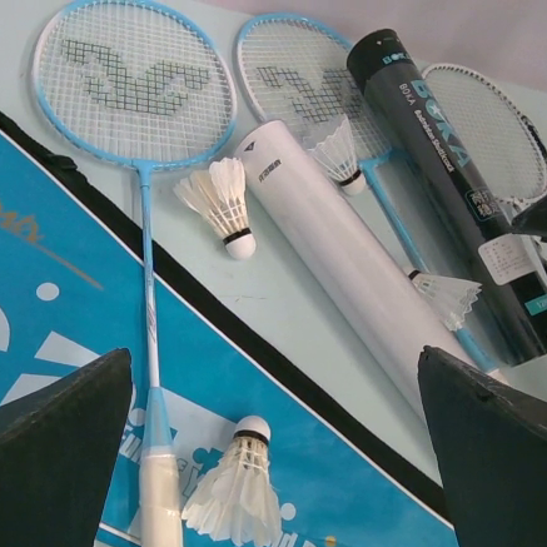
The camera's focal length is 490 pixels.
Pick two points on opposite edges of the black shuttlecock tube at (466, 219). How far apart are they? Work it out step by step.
True size ≈ 38.9 cm
Edges: (364, 37), (542, 355)
Size in pixels = √((542 - 364)² + (355 - 37)²) = 364 px
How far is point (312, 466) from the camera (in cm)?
37.8
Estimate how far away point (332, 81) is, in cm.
59.3
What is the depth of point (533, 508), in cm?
8.3
